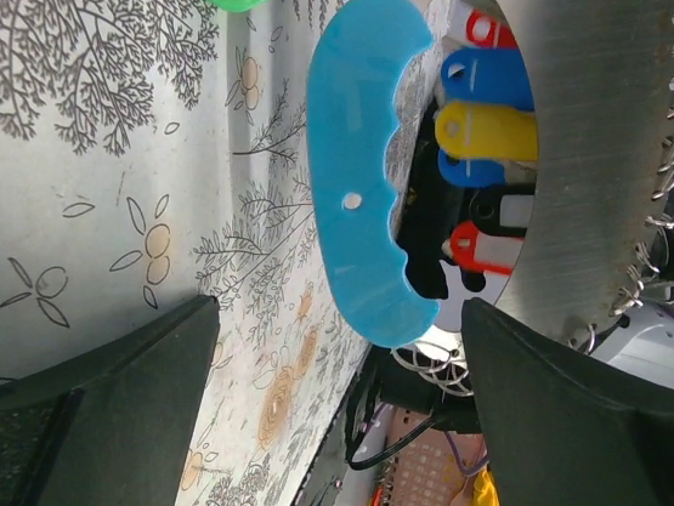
Need depth of point (538,131) from the camera.
14.6 cm
Need depth of point (147,297) from the camera.
12.1 cm
Need depth of point (570,231) from the camera.
16.5 cm
